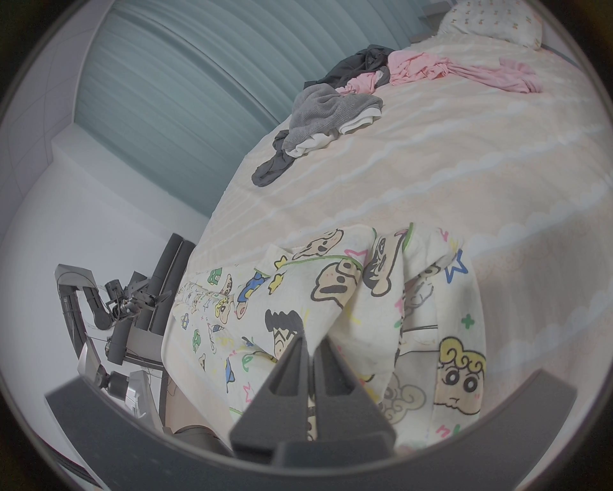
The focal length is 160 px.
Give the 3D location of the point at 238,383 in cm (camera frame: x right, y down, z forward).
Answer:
(-6.2, 12.5, 11.8)

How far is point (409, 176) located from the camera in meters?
0.149

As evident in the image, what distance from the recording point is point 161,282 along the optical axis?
1445mm

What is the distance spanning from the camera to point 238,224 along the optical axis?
41.9 cm

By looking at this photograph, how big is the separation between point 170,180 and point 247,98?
1384 millimetres

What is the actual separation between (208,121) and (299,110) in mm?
1477

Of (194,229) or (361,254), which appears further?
(194,229)

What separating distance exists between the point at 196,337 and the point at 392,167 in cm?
41.5

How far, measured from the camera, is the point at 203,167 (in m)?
1.560

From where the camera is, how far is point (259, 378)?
4.02 inches

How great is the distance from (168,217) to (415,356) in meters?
2.458

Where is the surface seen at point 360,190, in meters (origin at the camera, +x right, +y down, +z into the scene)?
(0.066, -0.067, 0.188)

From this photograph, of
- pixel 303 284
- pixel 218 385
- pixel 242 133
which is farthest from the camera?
pixel 242 133

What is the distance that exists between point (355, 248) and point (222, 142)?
1.817 meters

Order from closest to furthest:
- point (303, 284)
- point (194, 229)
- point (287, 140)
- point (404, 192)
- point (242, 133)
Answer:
point (303, 284) → point (404, 192) → point (287, 140) → point (242, 133) → point (194, 229)

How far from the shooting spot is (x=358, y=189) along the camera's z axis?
19.1cm

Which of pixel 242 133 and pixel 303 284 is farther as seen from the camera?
pixel 242 133

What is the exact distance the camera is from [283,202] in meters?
0.303

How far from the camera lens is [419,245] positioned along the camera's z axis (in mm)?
83

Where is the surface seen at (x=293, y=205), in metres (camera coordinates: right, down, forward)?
(-0.021, -0.070, 0.275)

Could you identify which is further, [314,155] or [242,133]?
[242,133]

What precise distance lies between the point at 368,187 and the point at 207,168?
2.003 metres

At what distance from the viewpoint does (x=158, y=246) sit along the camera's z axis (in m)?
1.547
